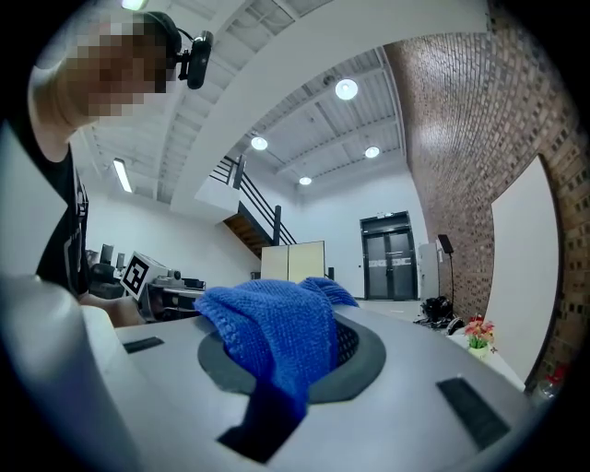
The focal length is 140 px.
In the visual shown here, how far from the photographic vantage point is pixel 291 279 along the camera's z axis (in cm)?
300.7

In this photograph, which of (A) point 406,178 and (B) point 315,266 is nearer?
(B) point 315,266

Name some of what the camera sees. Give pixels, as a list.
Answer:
- pot (478,352)

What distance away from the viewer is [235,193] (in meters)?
3.188

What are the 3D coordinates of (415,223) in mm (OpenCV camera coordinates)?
(4307, -308, 4085)

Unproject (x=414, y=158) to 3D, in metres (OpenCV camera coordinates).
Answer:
(3.822, -2.375, 3.338)

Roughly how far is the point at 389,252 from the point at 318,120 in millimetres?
5351

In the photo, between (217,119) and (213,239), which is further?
(213,239)

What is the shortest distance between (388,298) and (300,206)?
574.9 centimetres

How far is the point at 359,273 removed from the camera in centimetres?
499.5

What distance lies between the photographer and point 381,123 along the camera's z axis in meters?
3.599

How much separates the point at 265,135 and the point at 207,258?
4.592 meters

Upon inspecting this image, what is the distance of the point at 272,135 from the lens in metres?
4.661

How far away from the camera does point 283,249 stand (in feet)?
10.862

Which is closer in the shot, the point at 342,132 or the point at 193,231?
the point at 193,231

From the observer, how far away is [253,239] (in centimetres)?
442.6

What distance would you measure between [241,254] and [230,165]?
2829 mm

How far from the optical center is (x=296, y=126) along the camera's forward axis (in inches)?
168.57
